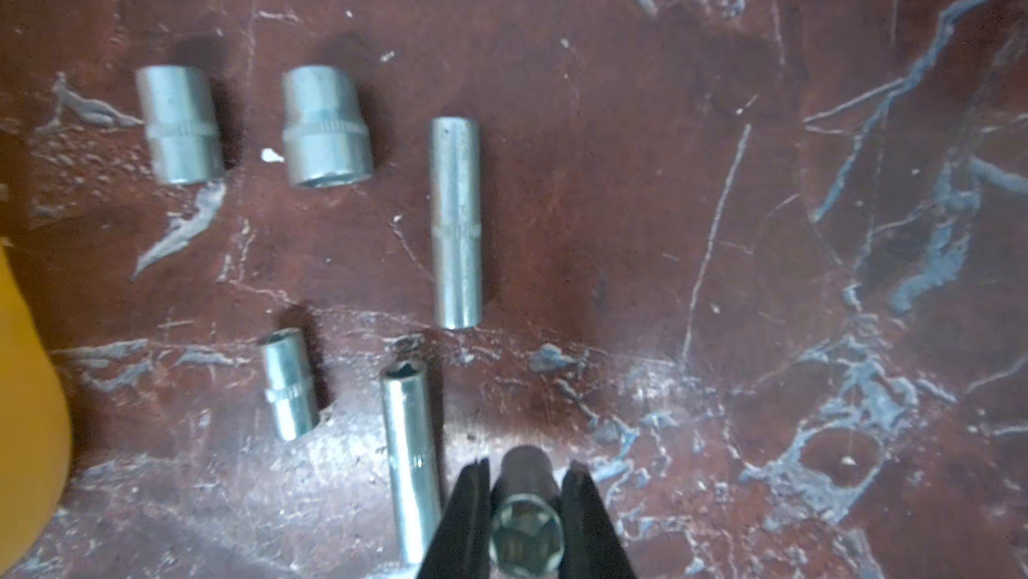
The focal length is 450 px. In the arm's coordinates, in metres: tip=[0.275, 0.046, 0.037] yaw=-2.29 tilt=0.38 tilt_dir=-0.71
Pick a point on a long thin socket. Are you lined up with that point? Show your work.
Long thin socket: at (410, 460)
Where the gripper would land: (525, 421)
Error right in the image ≈ -0.029 m
Error up in the image ≈ -0.004 m
Image right, in the arm's axes = (cos(yaw), sin(yaw)) = (cos(-2.29), sin(-2.29)) = (-0.659, -0.752)
Image up, in the arm's axes = (-sin(yaw), cos(yaw)) = (0.752, -0.659)
Move = error right · image right + error up · image up = -0.029 · (-0.659, -0.752) + (-0.004) · (0.752, -0.659) = (0.016, 0.024) m
New position = tip + move = (0.275, 0.046) + (0.016, 0.024) = (0.291, 0.070) m
Distance to move = √(0.016² + 0.024²) = 0.029 m
Lined up (within 0.02 m)? 0.029 ≥ 0.02, so no
